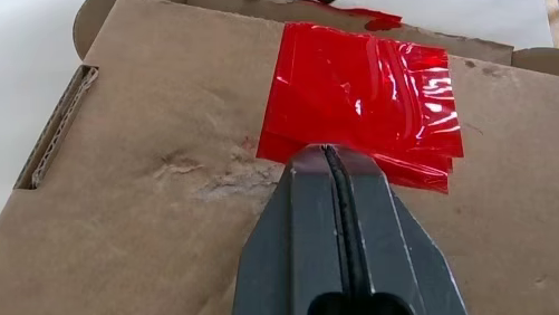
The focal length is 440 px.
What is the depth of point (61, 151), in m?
0.10
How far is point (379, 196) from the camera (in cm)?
7.1
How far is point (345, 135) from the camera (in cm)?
10.9
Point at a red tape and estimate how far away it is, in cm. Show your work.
Position in the image: (363, 102)
Edge pixels: (271, 88), (459, 123)
Size in pixels = √((459 − 271)² + (123 − 88)²) = 191 px
Real size ≈ 4.9 cm
Distance from the camera = focal length × real size / size in pixels = 440 × 4.9 / 191 = 11.3 cm
